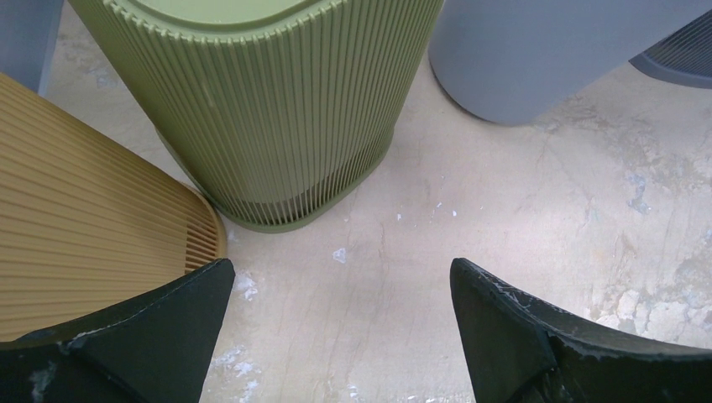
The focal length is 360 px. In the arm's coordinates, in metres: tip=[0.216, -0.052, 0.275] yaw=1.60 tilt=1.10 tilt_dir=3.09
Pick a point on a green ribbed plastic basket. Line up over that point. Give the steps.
Green ribbed plastic basket: at (268, 81)
Where the gripper would land: (316, 286)
Offset right in the picture ≈ -0.035 m
Offset up in the picture ≈ 0.078 m
Picture right, in the arm's axes = (cos(yaw), sin(yaw)) = (cos(1.60), sin(1.60)) = (-0.029, 1.000)
Picture up, in the arm's axes = (-sin(yaw), cos(yaw)) = (-1.000, -0.029)
Move = offset right × picture right + offset up × picture up = -0.035 × (-0.029, 1.000) + 0.078 × (-1.000, -0.029) = (-0.077, -0.037) m
Goal = tip + move = (0.216, -0.052) + (-0.077, -0.037) = (0.139, -0.089) m
Length of the move = √((-0.077)² + (-0.037)²) = 0.085 m
Already lined up (within 0.02 m)? 0.085 ≥ 0.02, so no
